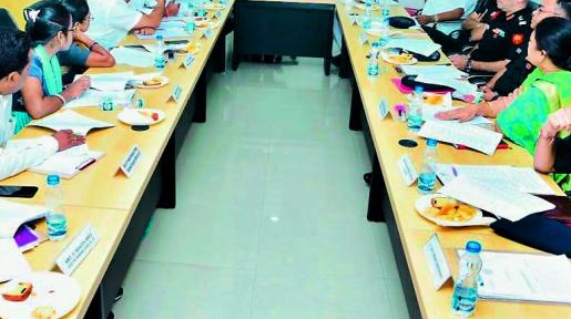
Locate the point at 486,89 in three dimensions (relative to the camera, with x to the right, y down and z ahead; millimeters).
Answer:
(1075, -381, 3497)

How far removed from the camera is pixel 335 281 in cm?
271

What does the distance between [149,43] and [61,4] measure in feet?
3.38

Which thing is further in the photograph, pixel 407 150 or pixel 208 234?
pixel 208 234

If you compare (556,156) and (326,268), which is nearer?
(556,156)

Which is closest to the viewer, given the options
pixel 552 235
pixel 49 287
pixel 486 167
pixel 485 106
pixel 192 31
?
pixel 49 287

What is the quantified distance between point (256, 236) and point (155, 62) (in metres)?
1.11

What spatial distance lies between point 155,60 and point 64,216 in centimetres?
175

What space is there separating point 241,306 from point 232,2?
3423 mm

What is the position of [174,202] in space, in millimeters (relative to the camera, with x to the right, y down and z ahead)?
(-568, 218, 3192)

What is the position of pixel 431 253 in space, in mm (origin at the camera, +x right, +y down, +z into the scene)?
(392, 252, 1746)

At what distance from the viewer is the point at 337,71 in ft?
19.1

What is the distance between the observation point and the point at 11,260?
5.01ft

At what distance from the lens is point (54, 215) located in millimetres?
1700

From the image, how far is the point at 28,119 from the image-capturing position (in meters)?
2.71

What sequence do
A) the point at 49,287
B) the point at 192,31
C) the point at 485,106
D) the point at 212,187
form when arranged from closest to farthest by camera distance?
the point at 49,287 < the point at 485,106 < the point at 212,187 < the point at 192,31

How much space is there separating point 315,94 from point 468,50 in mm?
1205

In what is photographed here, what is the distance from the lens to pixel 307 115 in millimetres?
4663

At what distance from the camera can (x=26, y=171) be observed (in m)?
2.04

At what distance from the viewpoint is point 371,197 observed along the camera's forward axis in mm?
3177

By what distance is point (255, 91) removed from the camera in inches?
203

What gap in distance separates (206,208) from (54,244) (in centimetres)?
160

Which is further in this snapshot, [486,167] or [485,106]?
[485,106]
